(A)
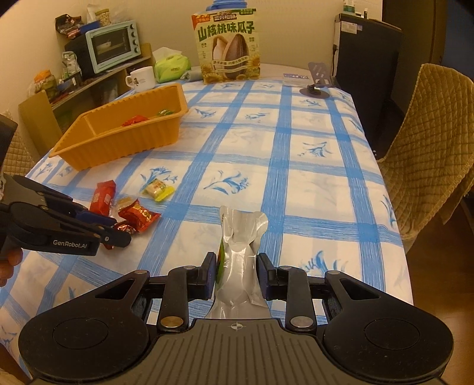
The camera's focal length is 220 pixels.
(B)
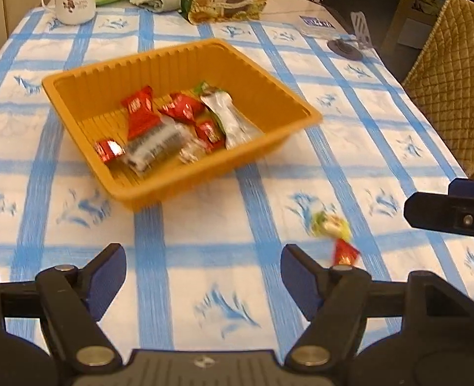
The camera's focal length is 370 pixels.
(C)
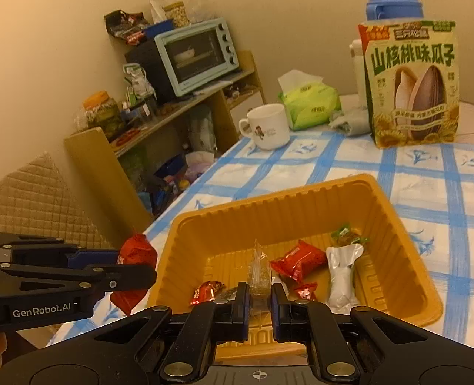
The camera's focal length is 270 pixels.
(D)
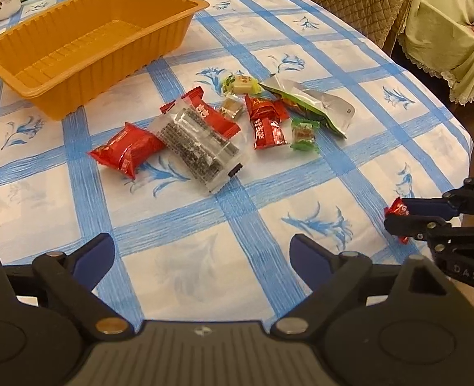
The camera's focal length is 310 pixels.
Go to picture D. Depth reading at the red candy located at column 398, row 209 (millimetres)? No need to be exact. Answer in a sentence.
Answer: The camera is separated from the red candy located at column 398, row 209 by 240 mm.
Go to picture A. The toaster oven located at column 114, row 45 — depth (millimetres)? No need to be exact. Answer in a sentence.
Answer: The toaster oven located at column 114, row 45 appears at a camera distance of 985 mm.
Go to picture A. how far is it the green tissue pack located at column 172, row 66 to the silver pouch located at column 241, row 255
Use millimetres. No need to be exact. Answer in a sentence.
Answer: The distance of the green tissue pack located at column 172, row 66 from the silver pouch located at column 241, row 255 is about 821 mm.
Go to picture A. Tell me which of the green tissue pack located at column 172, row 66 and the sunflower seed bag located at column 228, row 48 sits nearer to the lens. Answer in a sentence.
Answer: Comparing the green tissue pack located at column 172, row 66 with the sunflower seed bag located at column 228, row 48, the nearer to the camera is the sunflower seed bag.
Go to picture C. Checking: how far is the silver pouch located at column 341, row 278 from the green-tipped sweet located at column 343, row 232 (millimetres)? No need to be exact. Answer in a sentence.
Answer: As the crow flies, the silver pouch located at column 341, row 278 to the green-tipped sweet located at column 343, row 232 is 76 mm.
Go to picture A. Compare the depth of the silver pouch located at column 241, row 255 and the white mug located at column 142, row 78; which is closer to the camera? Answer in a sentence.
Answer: Of the two, the silver pouch located at column 241, row 255 and the white mug located at column 142, row 78, the one nearest the camera is the silver pouch.
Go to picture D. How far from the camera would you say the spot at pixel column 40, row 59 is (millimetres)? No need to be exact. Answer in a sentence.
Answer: As far as I can tell, the spot at pixel column 40, row 59 is 357 mm from the camera.
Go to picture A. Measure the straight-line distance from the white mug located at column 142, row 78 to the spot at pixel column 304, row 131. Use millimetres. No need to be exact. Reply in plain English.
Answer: Straight-line distance, the white mug located at column 142, row 78 to the spot at pixel column 304, row 131: 584 mm.
